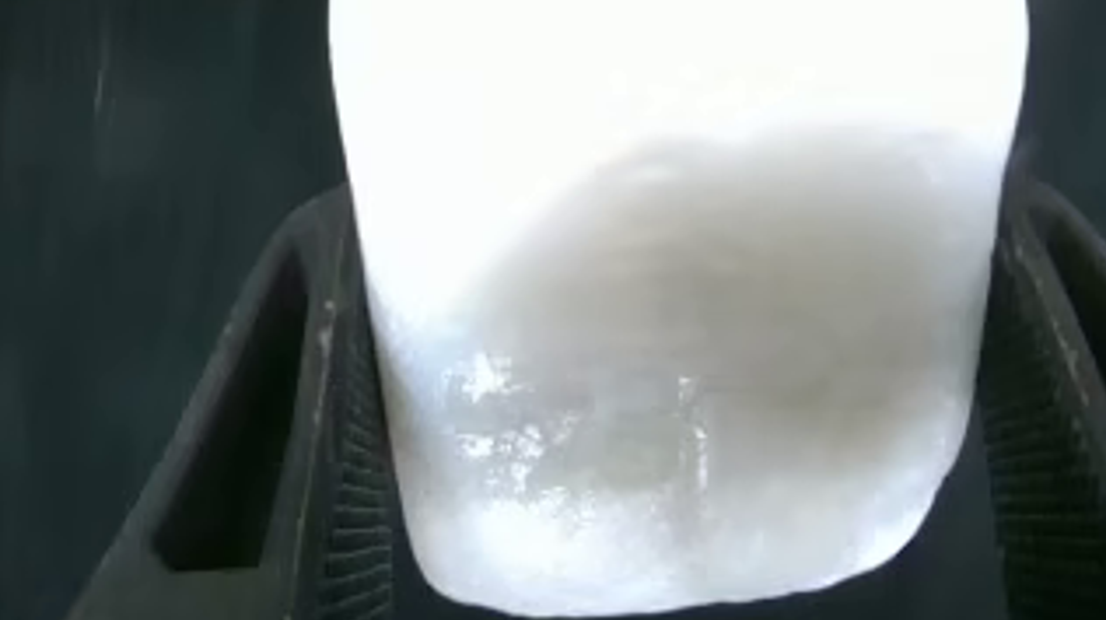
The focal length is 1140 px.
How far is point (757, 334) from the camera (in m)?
0.099
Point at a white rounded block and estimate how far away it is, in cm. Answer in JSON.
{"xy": [677, 1], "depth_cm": 8.8}
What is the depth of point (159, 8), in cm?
19.8
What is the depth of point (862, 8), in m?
0.090
